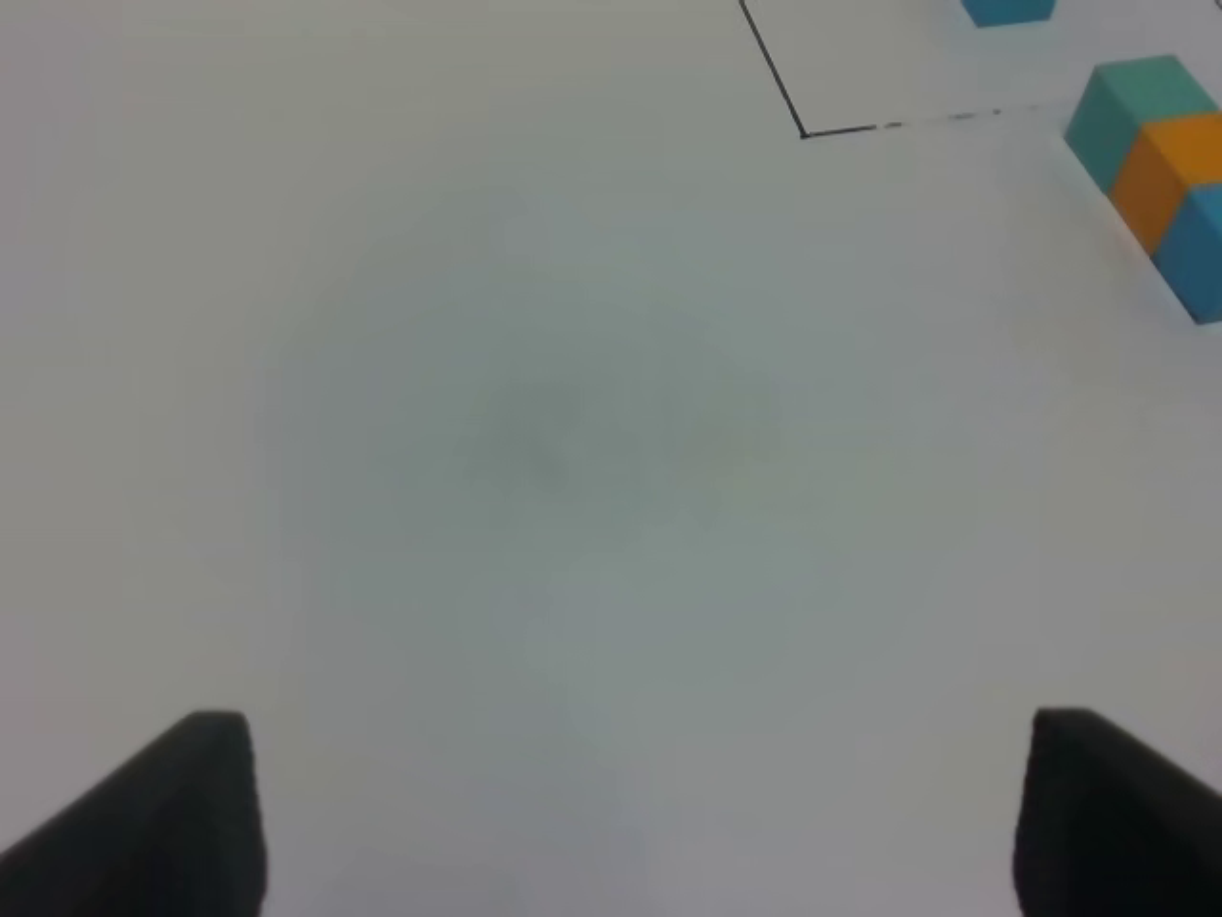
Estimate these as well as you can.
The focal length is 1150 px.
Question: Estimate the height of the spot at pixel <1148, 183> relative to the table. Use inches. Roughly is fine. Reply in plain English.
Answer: The spot at pixel <1148, 183> is 1 inch above the table.

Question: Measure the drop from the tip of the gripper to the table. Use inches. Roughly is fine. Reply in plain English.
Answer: The tool tip's height over the table is 9 inches.

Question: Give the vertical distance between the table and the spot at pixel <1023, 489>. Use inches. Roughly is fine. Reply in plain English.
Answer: Measured up from the table, the spot at pixel <1023, 489> is at 0 inches.

